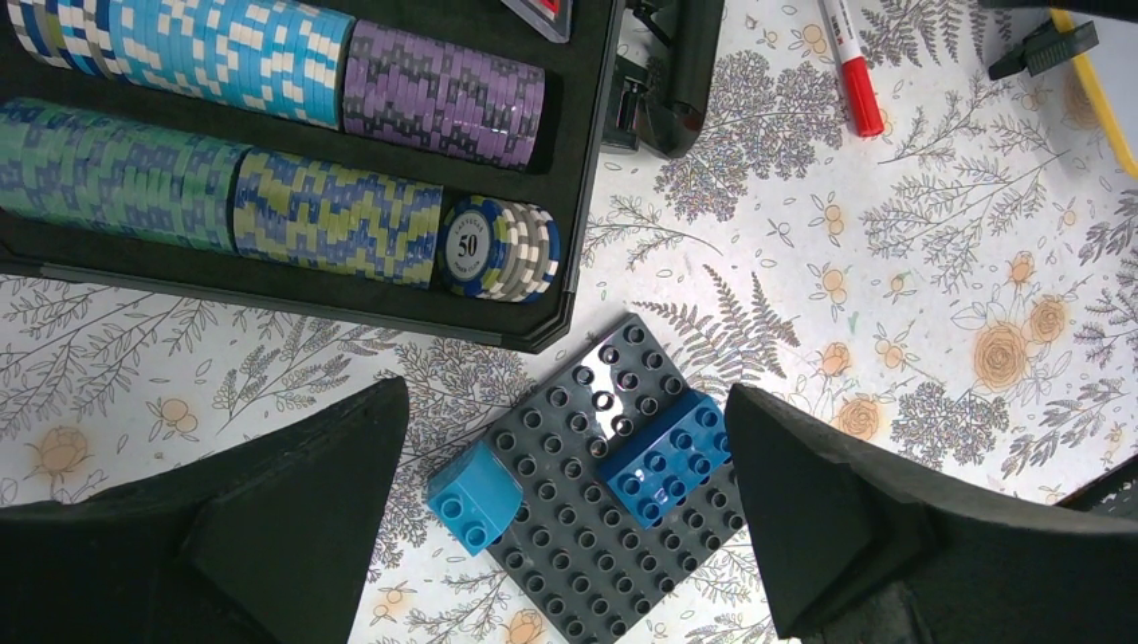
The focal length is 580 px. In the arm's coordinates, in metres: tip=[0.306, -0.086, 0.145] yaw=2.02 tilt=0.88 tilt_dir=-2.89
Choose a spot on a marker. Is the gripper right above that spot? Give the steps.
Marker: at (855, 73)
Where the gripper would land: (504, 361)
Error right in the image ≈ 0.184 m
Error up in the image ≈ 0.152 m
Image right, in the arm's axes = (cos(yaw), sin(yaw)) = (cos(2.02), sin(2.02)) = (-0.434, 0.901)
Image up, in the arm's axes = (-sin(yaw), cos(yaw)) = (-0.901, -0.434)
Move = error right × image right + error up × image up = 0.184 × (-0.434, 0.901) + 0.152 × (-0.901, -0.434) = (-0.217, 0.100) m
Target = tip + move = (0.306, -0.086) + (-0.217, 0.100) = (0.089, 0.014) m
Distance to move = √((-0.217)² + 0.100²) = 0.239 m
Lined up (within 0.02 m)? 0.239 ≥ 0.02, so no
